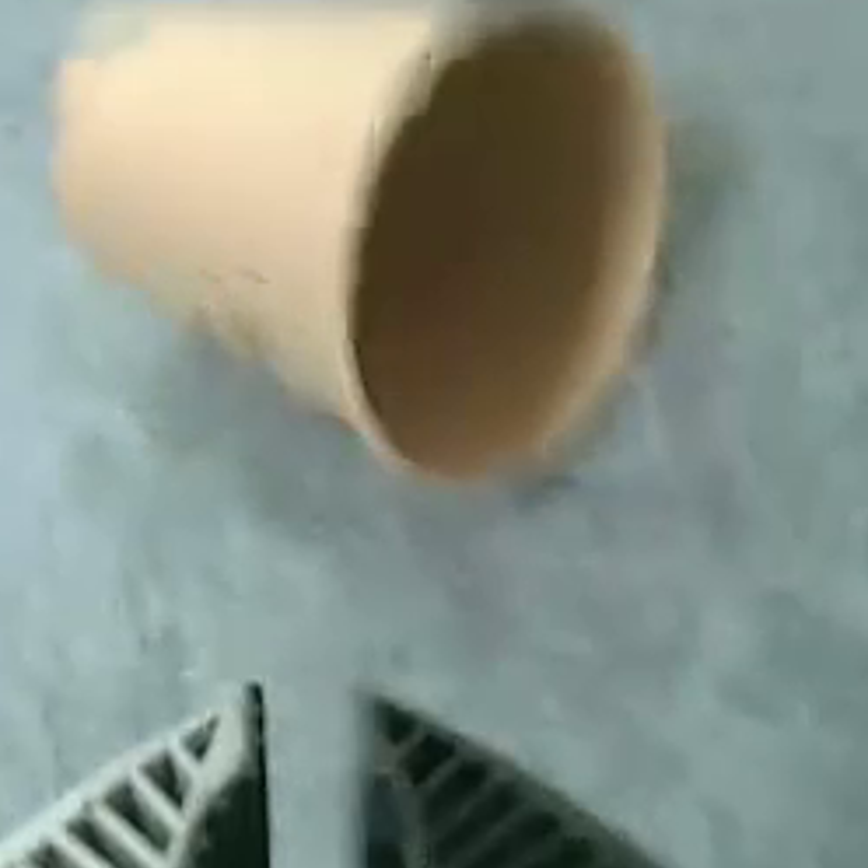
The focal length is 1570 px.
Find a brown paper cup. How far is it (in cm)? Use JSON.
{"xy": [246, 155], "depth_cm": 21.9}
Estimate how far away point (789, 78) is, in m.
0.29
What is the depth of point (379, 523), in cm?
26.6
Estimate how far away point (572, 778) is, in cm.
23.3
